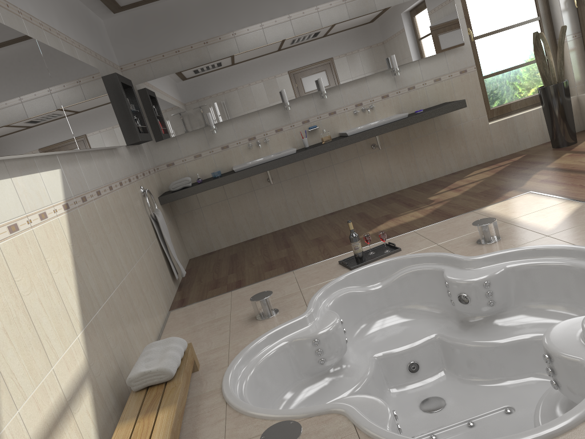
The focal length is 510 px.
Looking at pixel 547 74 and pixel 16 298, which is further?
pixel 547 74

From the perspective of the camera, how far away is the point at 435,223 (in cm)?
400

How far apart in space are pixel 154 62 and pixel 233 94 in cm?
86

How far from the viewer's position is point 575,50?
18.5 feet

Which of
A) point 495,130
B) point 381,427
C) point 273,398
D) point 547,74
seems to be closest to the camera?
point 381,427

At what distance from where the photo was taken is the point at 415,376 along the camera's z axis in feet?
10.2

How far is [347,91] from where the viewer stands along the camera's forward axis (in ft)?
17.9

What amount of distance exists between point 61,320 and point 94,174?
131 cm

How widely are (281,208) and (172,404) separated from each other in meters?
3.59

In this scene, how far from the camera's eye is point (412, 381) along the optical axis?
10.2ft

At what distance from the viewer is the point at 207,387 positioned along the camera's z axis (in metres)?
2.49

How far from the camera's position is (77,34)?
12.8 ft

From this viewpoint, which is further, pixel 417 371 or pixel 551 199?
pixel 551 199

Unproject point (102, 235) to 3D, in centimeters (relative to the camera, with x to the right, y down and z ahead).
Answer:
(-111, 9, 295)

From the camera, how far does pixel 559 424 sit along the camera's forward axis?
1514 millimetres

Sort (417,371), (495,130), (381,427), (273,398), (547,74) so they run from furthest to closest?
(495,130) > (547,74) > (417,371) > (273,398) > (381,427)

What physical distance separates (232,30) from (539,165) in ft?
10.9

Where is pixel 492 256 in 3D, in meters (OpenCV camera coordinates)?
(1.17, 0.22, 2.97)

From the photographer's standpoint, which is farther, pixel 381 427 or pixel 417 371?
pixel 417 371

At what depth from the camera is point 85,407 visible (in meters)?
2.07

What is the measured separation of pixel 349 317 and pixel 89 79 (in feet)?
7.83

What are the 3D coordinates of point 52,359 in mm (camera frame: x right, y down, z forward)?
(-912, 531, 1927)

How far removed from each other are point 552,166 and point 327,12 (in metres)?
2.70
